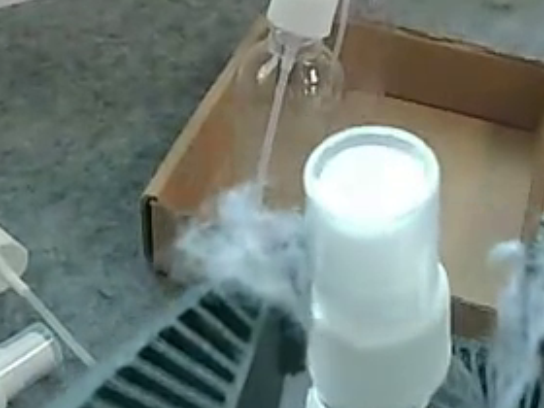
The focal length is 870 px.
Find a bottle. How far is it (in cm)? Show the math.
Position in the image: (290, 78)
Opposite edges: (259, 43), (339, 66)
Size in the image = sqrt((339 - 259)**2 + (66 - 43)**2) = 83 px
Physical size ~ 3.2 cm
Depth = focal length * physical size / size in the image = 870 * 3.2 / 83 = 33.5 cm
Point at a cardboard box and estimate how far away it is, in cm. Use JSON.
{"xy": [490, 107], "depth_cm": 44.7}
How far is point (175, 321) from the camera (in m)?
0.11
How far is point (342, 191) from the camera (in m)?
0.11
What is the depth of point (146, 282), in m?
0.35
